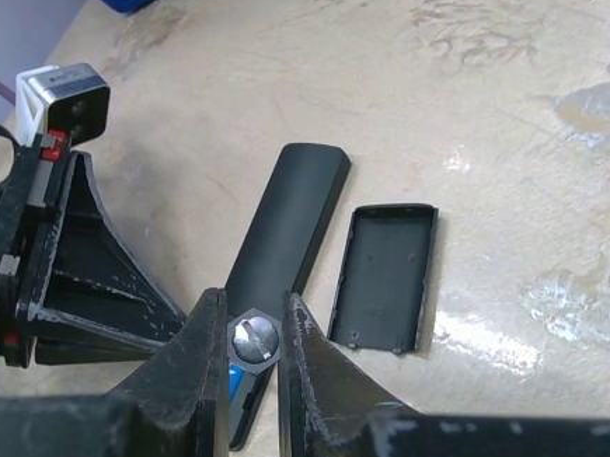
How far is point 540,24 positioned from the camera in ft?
0.86

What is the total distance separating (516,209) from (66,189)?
0.20 m

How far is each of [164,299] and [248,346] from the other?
0.482ft

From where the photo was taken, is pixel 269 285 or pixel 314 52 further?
pixel 314 52

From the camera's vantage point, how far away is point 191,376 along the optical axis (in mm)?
87

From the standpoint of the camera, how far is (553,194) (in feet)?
0.73

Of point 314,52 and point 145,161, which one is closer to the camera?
point 314,52

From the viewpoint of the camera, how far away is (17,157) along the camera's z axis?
246mm

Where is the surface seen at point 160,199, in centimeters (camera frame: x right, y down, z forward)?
(-9.1, -1.8, 34.2)

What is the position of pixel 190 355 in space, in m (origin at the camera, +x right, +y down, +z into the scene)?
(-0.021, 0.023, 0.097)

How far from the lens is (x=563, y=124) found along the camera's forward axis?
23.5 cm

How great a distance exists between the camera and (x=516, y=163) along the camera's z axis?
23.6 centimetres

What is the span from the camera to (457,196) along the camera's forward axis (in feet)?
0.80

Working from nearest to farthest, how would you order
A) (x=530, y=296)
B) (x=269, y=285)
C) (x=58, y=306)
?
(x=530, y=296) < (x=58, y=306) < (x=269, y=285)

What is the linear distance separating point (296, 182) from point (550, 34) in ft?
0.43

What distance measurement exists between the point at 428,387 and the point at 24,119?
0.25 m

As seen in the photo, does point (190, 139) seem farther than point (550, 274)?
Yes

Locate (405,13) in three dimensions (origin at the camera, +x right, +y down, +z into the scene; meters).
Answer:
(0.055, -0.118, 0.309)

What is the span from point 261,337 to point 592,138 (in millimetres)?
171

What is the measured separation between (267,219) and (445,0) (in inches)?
5.94

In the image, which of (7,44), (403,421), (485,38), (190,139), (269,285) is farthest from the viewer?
(7,44)

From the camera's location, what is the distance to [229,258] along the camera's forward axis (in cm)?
29.1

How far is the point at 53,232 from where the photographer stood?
23.7 cm
